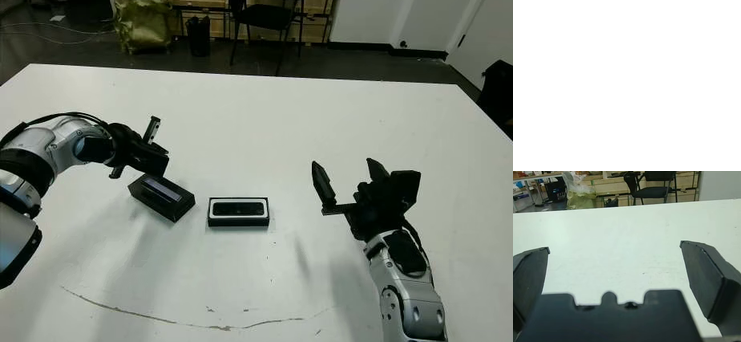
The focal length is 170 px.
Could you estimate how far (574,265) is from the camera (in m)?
0.308

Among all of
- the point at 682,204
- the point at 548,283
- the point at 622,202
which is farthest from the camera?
the point at 622,202

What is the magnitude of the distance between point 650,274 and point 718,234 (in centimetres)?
20.2

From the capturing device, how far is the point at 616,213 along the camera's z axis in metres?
0.561

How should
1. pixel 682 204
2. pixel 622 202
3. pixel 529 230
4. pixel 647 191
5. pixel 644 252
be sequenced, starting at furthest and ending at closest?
pixel 622 202 > pixel 647 191 > pixel 682 204 > pixel 529 230 > pixel 644 252

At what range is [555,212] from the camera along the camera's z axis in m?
0.638

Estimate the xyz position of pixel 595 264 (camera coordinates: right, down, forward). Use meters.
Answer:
(-0.058, 0.015, 0.307)

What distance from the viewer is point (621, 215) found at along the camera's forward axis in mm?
544

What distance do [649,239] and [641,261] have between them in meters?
0.092

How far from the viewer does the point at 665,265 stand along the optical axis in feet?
0.950

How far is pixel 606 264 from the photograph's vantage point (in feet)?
0.999

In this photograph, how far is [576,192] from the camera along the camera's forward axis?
2.383 metres

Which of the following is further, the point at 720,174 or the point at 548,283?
the point at 720,174

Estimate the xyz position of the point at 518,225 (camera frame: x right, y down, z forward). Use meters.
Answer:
(-0.375, -0.109, 0.547)

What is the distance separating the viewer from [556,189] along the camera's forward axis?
3654mm

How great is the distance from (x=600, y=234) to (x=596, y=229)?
0.039 metres

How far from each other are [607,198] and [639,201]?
0.525 metres

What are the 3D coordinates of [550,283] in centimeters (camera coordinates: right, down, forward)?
(-12.7, 4.5, 26.8)

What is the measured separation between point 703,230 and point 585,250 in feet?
0.892

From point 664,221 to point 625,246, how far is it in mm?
168

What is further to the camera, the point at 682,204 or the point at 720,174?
the point at 720,174

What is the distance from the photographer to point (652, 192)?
2259 mm

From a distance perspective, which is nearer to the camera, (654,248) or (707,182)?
(654,248)
